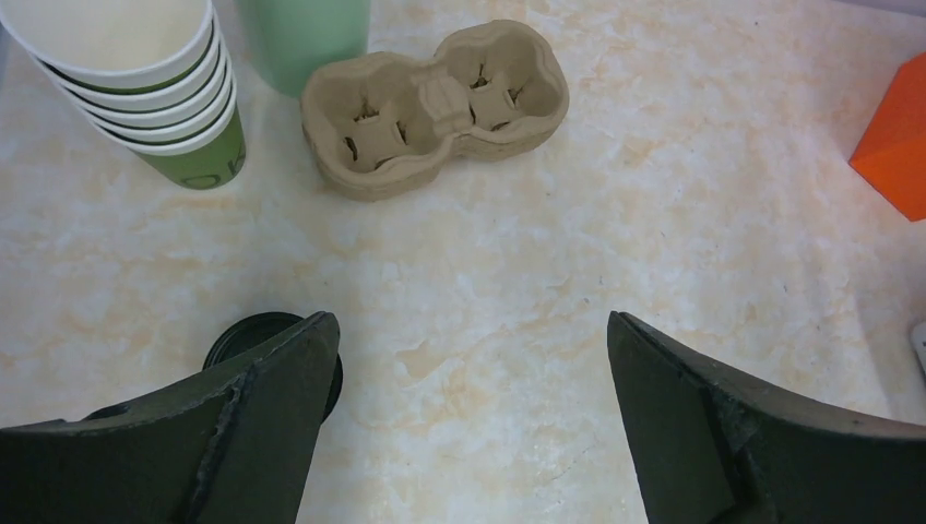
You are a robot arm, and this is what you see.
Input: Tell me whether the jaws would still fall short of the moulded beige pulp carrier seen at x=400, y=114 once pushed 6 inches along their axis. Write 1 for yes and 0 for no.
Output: 1
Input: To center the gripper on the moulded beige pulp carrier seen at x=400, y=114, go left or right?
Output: left
